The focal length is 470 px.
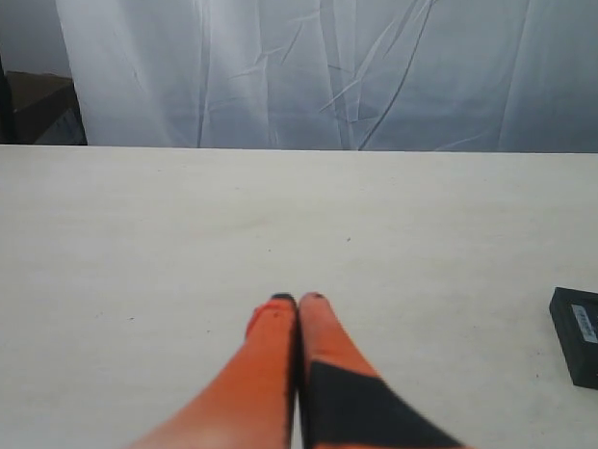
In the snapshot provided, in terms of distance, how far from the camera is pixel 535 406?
339 millimetres

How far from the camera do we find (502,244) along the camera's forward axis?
508 millimetres

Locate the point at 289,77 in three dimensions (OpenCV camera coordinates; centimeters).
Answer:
(-1.6, -24.8, 78.9)

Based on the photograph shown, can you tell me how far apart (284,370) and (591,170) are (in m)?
0.73

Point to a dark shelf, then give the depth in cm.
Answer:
(27, 101), 85.8 cm

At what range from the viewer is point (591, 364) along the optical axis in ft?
1.12

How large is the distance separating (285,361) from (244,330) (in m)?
0.31

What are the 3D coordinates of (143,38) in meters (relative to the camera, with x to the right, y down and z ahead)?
(-0.244, -0.294, 0.737)

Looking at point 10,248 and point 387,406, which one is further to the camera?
point 10,248

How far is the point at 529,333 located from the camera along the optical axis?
39.7cm

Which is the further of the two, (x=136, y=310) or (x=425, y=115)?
(x=425, y=115)

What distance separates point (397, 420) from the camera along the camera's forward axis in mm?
69

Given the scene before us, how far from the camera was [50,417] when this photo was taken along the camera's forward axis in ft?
1.05

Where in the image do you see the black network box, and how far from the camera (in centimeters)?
(580, 332), 36.5 centimeters

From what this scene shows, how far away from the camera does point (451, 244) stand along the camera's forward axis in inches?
19.81

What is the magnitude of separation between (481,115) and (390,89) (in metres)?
0.17

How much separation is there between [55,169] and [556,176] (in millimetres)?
676

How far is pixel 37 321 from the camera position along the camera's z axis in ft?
1.29

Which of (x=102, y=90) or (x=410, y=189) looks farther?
(x=102, y=90)
